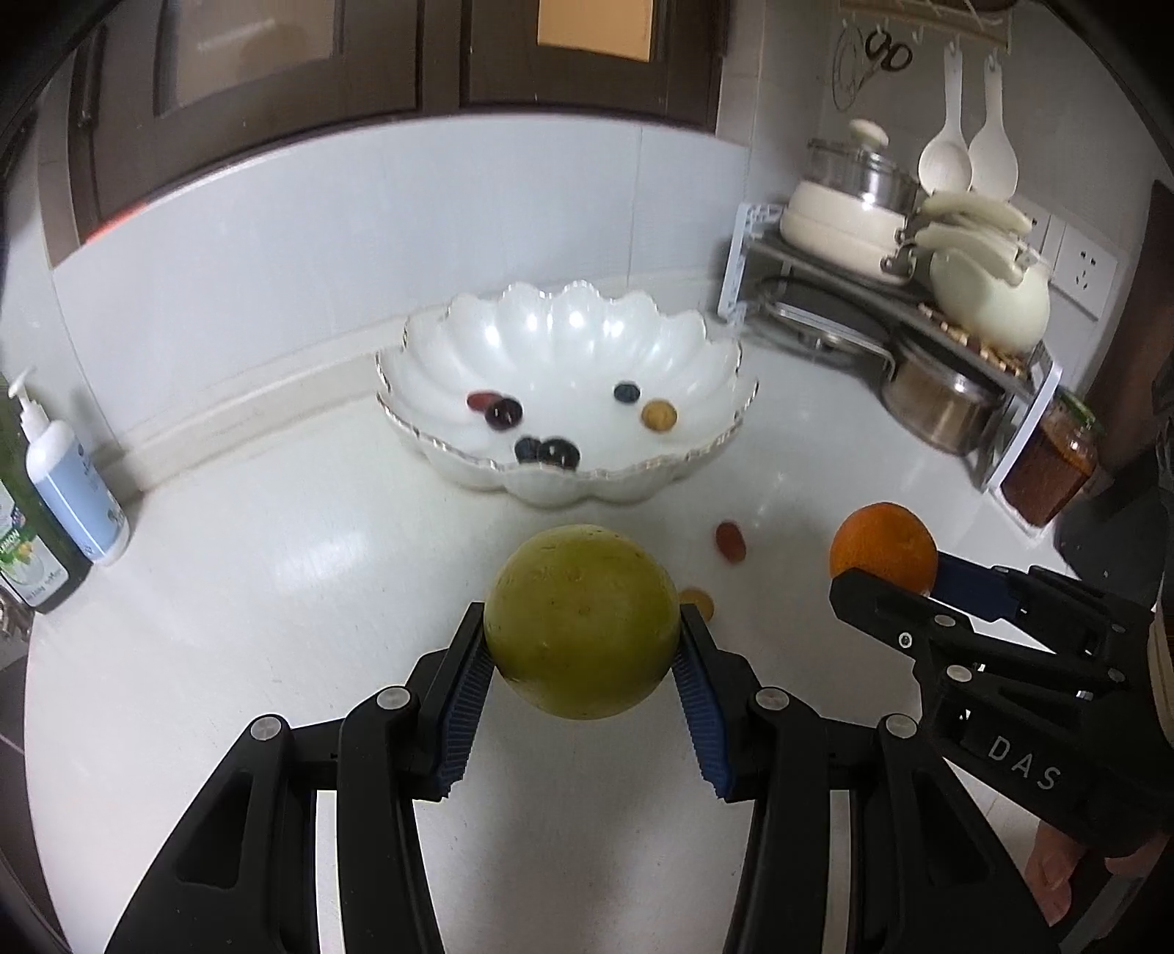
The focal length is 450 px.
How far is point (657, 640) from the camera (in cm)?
9.4
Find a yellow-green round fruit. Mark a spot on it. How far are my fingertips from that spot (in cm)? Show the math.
Where the fingertips would meet: pixel (581, 616), depth ~ 13.1 cm
Yellow-green round fruit: pixel (580, 610), depth ~ 8.9 cm
Forward = object depth - fingertip depth = 8.9 - 13.1 = -4.2 cm
Right of the fingertips ~ 0.0 cm
Down from the fingertips ~ -1.2 cm
Straight-line distance = sqrt(forward**2 + right**2 + down**2) = sqrt((-4.2)**2 + 0.0**2 + (-1.2)**2) = 4.4 cm
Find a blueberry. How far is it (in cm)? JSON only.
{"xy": [503, 415], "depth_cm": 33.4}
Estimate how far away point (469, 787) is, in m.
0.179
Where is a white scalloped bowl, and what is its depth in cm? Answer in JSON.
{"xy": [556, 352], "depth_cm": 42.7}
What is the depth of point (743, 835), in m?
0.163
